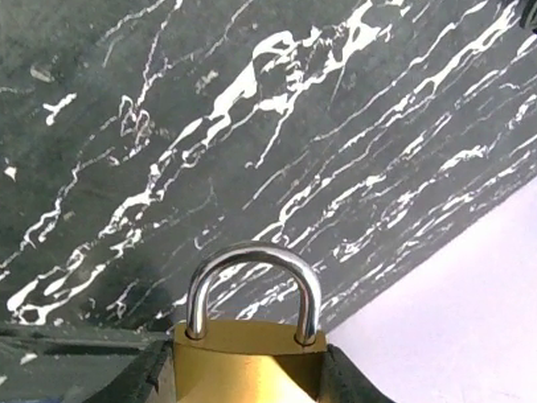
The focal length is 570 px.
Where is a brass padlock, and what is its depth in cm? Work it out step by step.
Pixel: (244, 362)
Edge pixels: (173, 339), (324, 339)
Span in pixels = 324 - 173 = 151 px
True span ≈ 3.8 cm
Depth = focal length · true span / span in pixels = 570 · 3.8 / 151 = 14.3 cm
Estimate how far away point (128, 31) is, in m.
0.203
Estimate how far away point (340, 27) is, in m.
0.263
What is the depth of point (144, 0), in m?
0.196
